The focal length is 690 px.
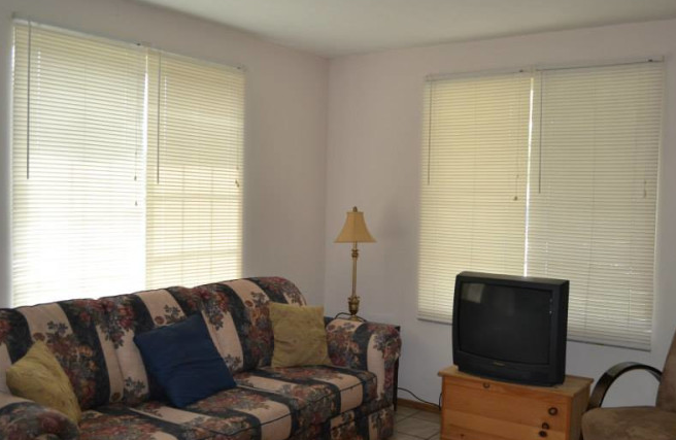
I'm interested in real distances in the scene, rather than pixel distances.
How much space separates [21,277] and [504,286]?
250 centimetres

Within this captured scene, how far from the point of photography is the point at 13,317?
301cm

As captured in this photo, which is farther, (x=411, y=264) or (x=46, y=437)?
(x=411, y=264)

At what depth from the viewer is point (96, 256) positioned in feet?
12.1

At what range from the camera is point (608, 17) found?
391 centimetres

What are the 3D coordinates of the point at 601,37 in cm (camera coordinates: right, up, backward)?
(157, 109, -412)

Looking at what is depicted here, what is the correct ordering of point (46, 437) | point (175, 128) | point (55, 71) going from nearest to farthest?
1. point (46, 437)
2. point (55, 71)
3. point (175, 128)

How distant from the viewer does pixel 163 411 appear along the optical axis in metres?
3.13

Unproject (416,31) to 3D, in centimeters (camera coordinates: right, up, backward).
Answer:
(49, 118, -436)

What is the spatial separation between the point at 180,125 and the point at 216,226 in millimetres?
676

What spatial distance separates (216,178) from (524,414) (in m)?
2.31

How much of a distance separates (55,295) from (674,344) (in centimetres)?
320

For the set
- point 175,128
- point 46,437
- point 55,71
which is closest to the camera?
point 46,437

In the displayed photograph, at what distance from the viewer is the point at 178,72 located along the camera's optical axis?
412 cm

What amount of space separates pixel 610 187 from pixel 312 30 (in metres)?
2.06

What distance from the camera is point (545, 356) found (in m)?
3.69

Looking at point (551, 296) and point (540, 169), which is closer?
point (551, 296)

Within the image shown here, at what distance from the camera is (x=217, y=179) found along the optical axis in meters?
4.41

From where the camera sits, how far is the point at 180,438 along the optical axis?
2.78m

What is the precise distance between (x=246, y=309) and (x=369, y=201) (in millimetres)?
1482

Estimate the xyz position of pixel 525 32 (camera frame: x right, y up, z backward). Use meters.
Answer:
(1.17, 1.17, -4.32)

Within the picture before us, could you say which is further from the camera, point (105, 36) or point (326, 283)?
point (326, 283)

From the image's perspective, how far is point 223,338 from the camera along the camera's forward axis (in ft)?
12.3
